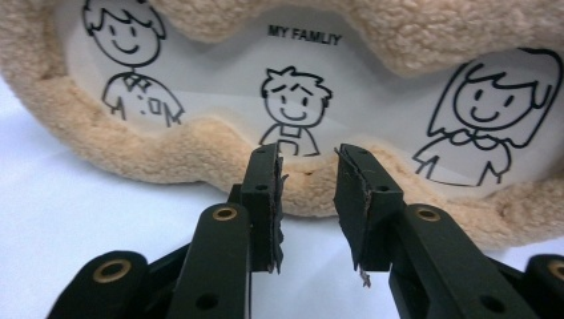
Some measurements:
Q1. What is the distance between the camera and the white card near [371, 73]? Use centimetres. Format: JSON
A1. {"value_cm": 12.4}

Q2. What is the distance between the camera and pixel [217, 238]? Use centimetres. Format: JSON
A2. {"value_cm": 6.4}

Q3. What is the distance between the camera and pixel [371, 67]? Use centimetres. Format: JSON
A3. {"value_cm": 12.3}

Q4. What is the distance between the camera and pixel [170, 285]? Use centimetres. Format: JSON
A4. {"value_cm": 6.7}

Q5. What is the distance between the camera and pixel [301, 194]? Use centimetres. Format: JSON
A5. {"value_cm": 14.7}

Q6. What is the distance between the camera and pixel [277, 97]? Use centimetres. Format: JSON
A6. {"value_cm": 13.8}

